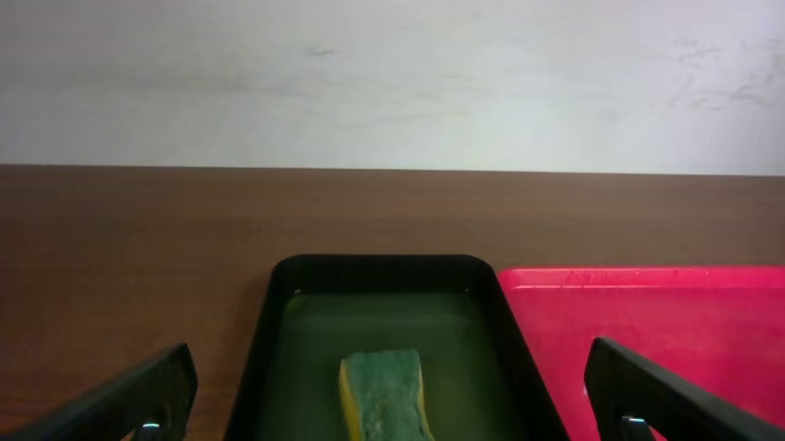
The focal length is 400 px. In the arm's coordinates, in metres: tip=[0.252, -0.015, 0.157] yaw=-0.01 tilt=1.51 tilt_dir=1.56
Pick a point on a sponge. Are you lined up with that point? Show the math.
Sponge: at (386, 392)
Spot straight below the gripper: below the picture
Offset right in the picture ≈ 0.004 m
Offset up in the picture ≈ 0.098 m
Picture right, in the arm's axes = (cos(yaw), sin(yaw)) = (cos(-0.01), sin(-0.01)) = (1.000, -0.010)
Picture up, in the arm's axes = (-sin(yaw), cos(yaw)) = (0.010, 1.000)
Move = offset right · picture right + offset up · picture up = 0.004 · (1.000, -0.010) + 0.098 · (0.010, 1.000) = (0.005, 0.098) m
Target = tip + move = (0.252, -0.015) + (0.005, 0.098) = (0.257, 0.083) m
Distance to move = √(0.005² + 0.098²) = 0.098 m
Lined up (within 0.02 m)? 0.098 ≥ 0.02, so no
